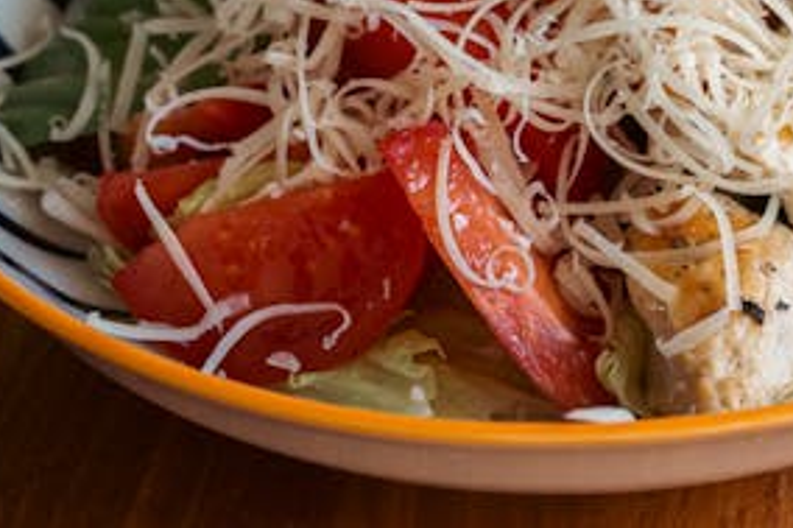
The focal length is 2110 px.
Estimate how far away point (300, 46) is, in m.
0.40
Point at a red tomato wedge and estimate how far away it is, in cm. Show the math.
Pixel: (288, 269)
Edge pixels: (129, 308), (425, 244)
Size in the image = √((425 − 129)² + (308 − 244)²) = 303 px
Real size ≈ 5.5 cm
Depth = focal length × real size ÷ size in the image = 2110 × 5.5 ÷ 303 = 38.3 cm
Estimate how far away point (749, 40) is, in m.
0.40
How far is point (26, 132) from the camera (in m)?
0.43
